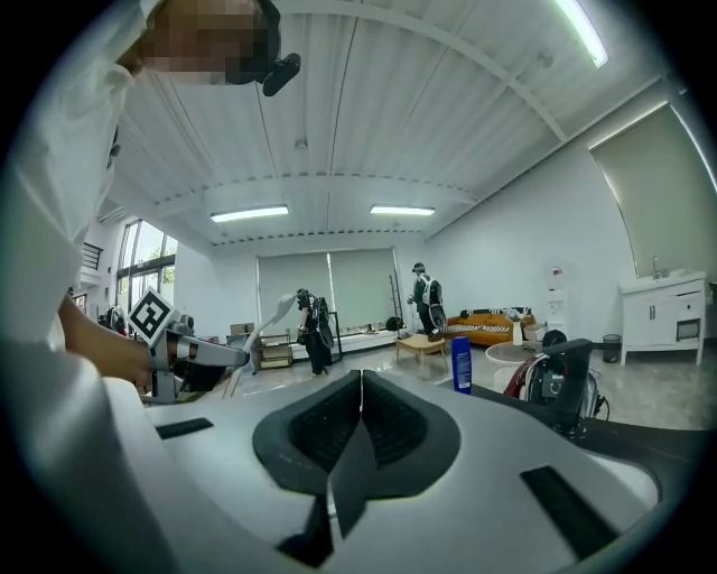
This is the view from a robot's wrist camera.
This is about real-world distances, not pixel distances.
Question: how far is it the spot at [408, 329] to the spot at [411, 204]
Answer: roughly 2.91 meters

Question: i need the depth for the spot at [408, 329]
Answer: roughly 4.15 meters

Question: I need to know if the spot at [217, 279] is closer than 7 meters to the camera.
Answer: yes

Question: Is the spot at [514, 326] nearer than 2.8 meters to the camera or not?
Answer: yes

